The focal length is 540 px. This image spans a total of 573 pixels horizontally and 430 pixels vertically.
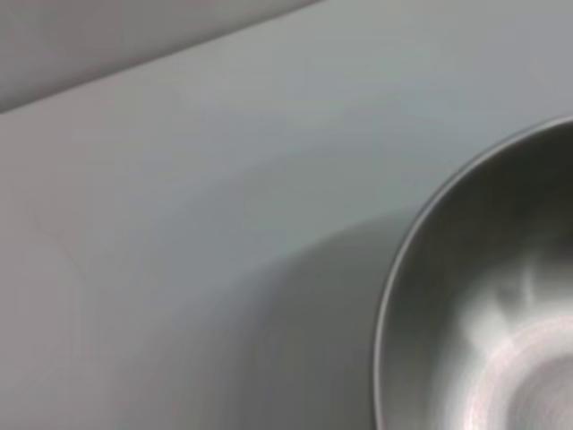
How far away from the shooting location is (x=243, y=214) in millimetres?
332

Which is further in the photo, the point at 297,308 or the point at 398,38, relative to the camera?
the point at 398,38

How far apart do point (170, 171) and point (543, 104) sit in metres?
0.239

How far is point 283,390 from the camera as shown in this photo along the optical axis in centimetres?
28.4

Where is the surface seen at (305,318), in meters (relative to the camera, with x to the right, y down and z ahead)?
(0.014, 0.055, 0.298)

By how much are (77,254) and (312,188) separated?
14.7 cm

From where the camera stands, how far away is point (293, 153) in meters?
0.350

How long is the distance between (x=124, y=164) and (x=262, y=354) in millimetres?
157

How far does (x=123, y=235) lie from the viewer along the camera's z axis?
333mm

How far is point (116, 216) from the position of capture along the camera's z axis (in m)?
0.340

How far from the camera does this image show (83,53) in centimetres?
37.5

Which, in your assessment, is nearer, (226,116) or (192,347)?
(192,347)

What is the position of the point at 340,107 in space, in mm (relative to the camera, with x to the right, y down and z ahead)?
(40, -73, 364)

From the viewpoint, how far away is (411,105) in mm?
359

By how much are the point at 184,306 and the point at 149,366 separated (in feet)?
0.121

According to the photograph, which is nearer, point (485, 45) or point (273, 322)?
point (273, 322)

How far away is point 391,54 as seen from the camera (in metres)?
0.381

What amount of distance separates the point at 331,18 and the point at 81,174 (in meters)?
0.210

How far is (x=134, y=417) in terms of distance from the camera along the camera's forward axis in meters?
0.285

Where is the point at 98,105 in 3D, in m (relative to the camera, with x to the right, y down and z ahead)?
(-0.126, -0.078, 0.382)
